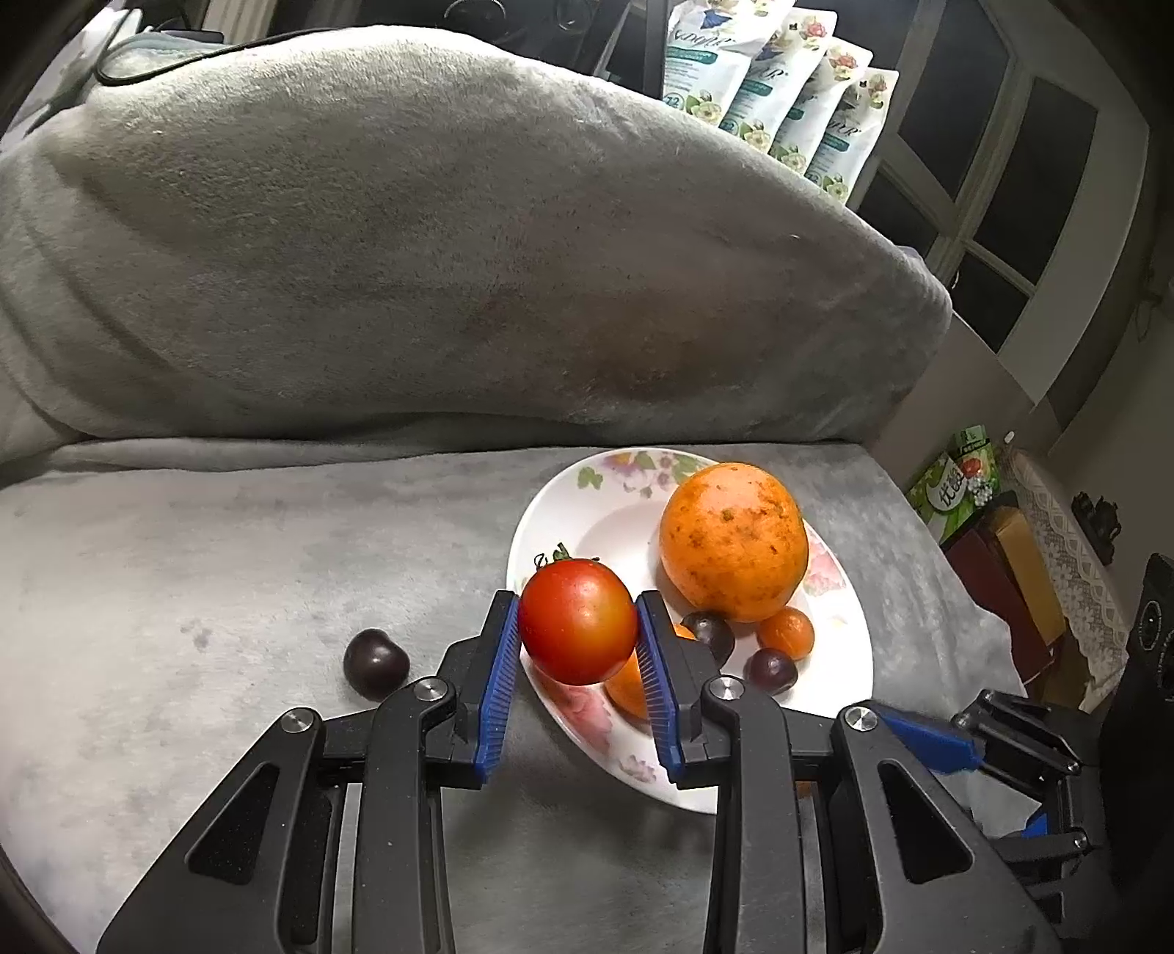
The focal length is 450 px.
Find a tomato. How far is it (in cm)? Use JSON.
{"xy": [577, 614], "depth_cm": 10.3}
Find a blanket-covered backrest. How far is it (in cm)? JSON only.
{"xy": [385, 230], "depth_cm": 13.2}
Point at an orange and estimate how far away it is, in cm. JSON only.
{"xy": [731, 525], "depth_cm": 17.1}
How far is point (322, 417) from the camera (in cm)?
19.1
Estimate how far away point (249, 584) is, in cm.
14.6
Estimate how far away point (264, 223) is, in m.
0.110
